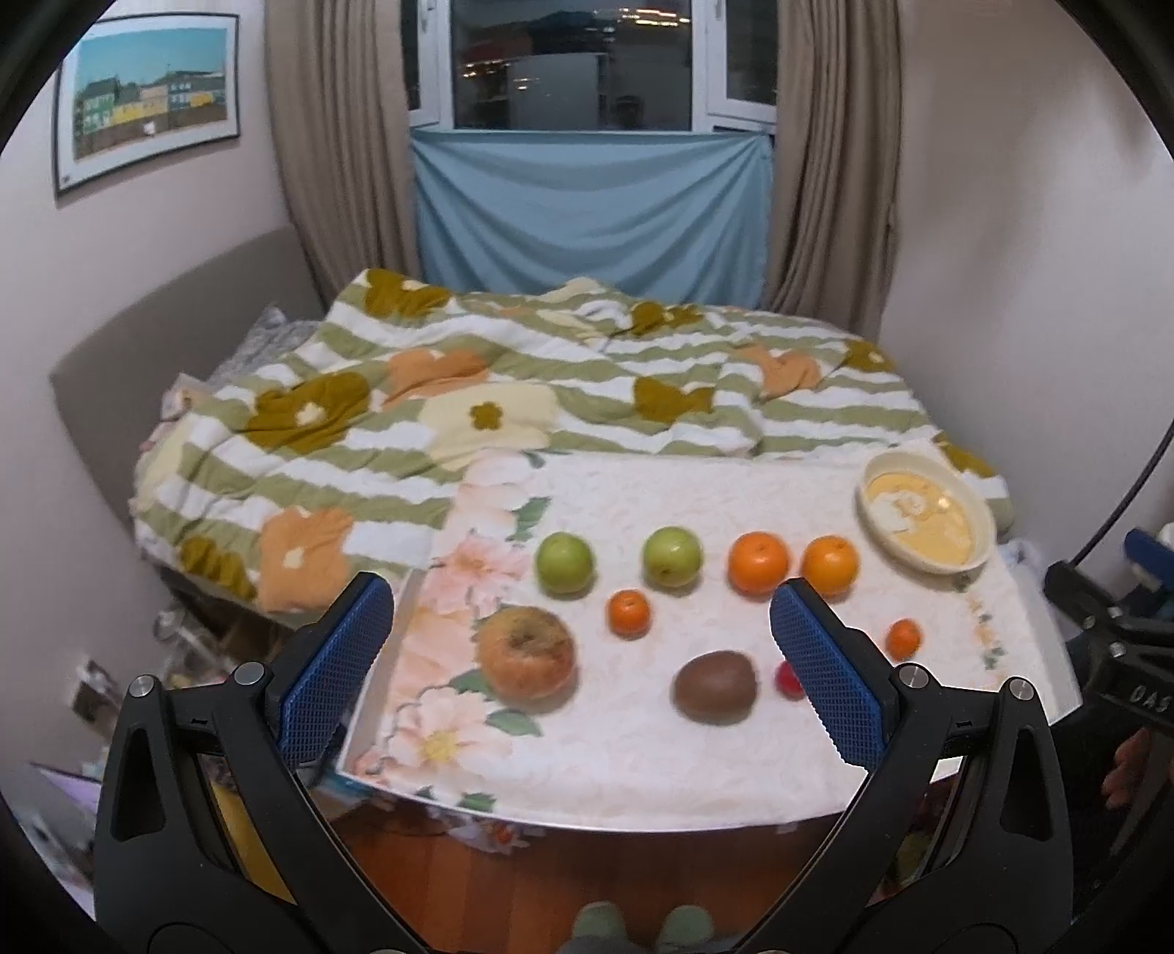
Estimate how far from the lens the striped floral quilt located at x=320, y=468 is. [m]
I'd say 0.796 m.
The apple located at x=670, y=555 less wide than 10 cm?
Yes.
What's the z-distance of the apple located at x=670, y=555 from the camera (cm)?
Approximately 36.6 cm.
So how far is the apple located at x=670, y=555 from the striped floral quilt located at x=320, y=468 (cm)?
Somewhere around 73.9 cm.
